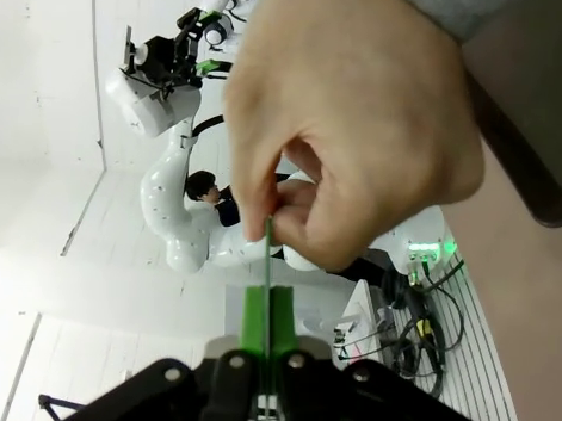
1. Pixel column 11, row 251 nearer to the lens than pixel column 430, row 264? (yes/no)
No
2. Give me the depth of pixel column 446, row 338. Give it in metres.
Estimated at 0.92 m.
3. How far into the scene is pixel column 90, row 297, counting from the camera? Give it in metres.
2.76 m or so.
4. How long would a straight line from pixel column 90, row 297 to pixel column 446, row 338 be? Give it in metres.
I get 2.54 m.
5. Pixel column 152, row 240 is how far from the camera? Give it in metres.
It's about 3.31 m away.
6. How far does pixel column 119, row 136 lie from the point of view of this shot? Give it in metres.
Around 3.57 m.
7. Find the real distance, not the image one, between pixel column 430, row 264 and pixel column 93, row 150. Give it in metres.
About 3.43 m, straight-line.
